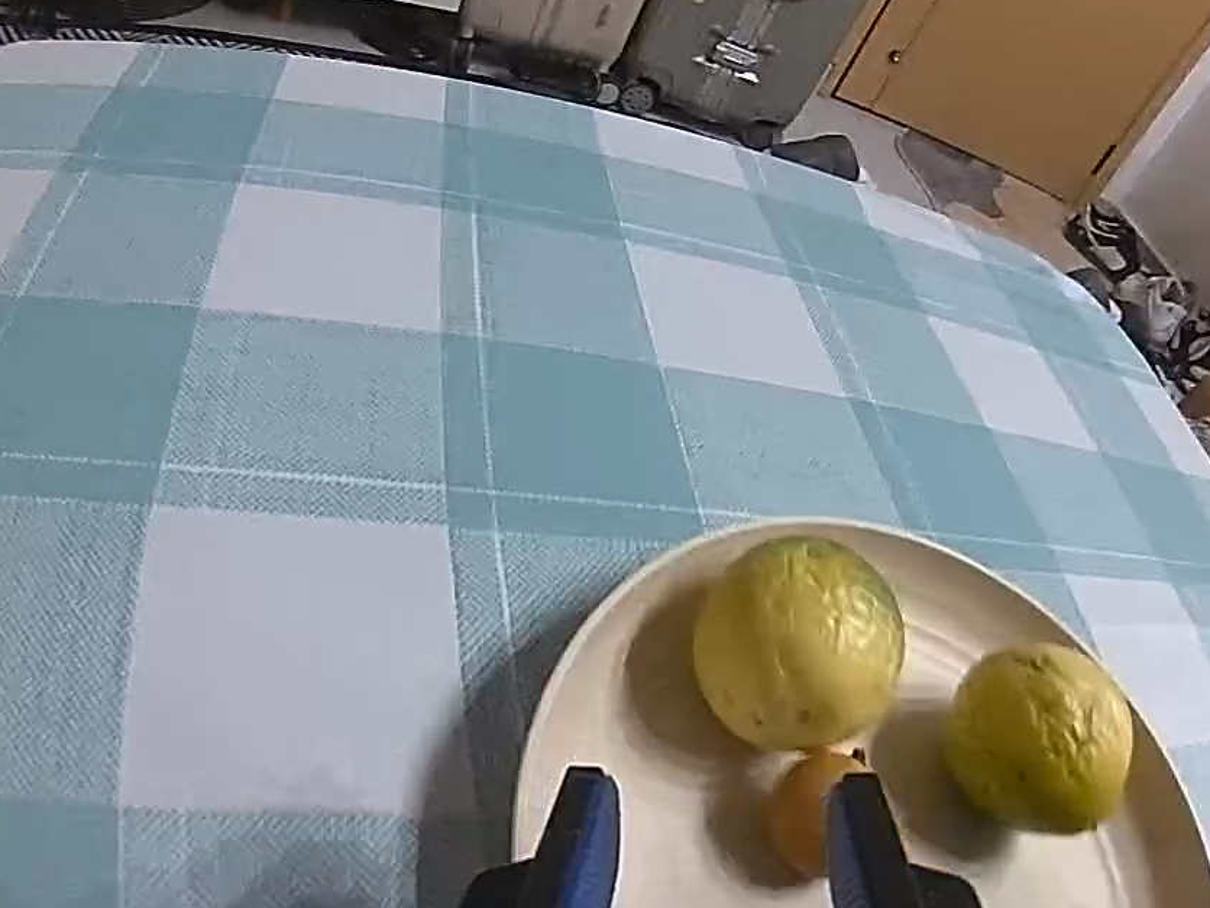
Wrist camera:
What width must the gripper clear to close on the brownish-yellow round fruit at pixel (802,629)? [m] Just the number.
0.047
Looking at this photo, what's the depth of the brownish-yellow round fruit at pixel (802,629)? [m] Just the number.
0.187
